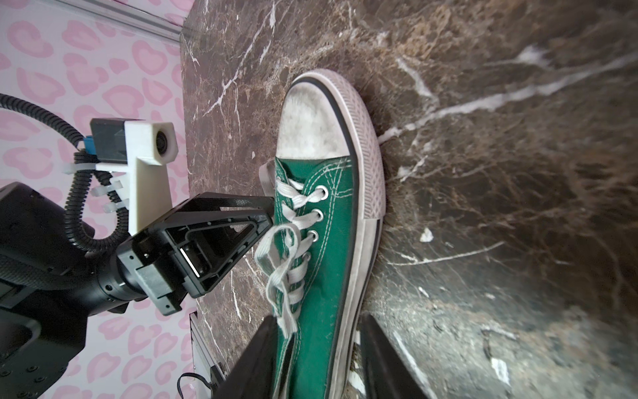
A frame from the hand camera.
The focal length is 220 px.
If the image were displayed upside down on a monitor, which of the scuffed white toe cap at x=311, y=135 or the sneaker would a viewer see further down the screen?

the scuffed white toe cap

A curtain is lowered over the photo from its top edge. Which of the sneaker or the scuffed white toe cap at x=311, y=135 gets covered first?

the scuffed white toe cap

